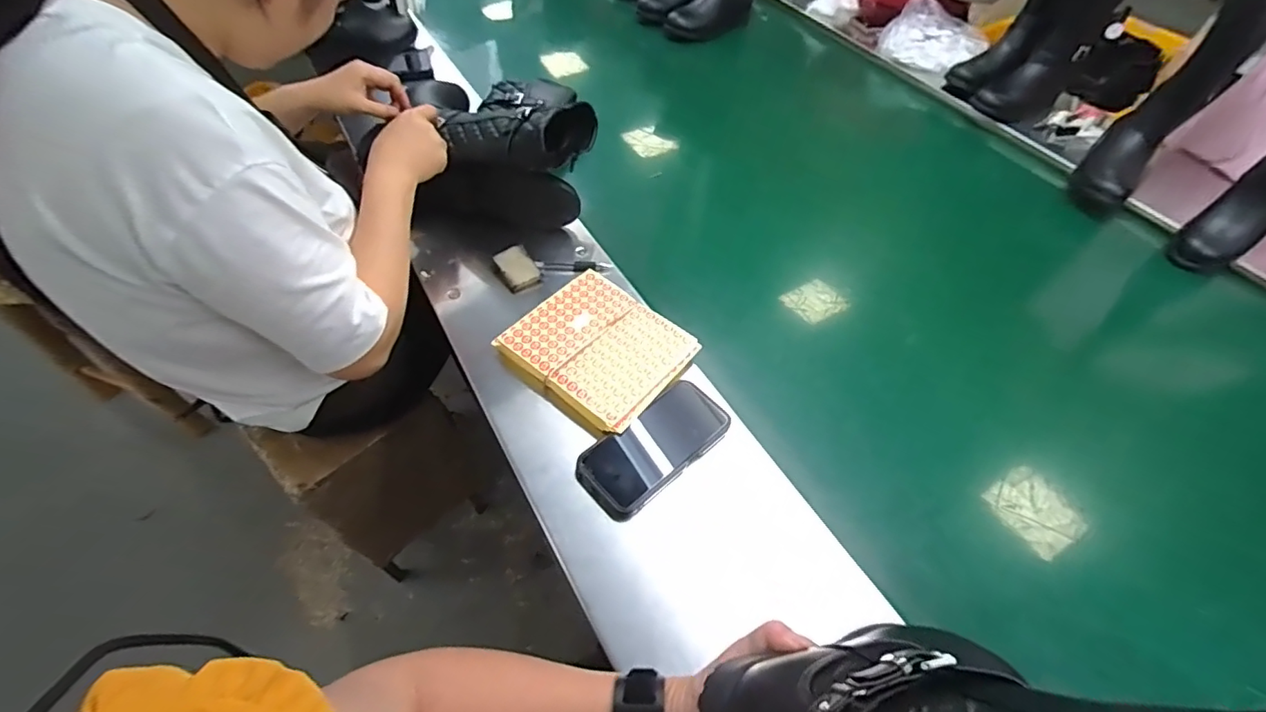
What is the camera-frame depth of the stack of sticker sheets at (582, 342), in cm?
62.4
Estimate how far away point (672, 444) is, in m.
0.56
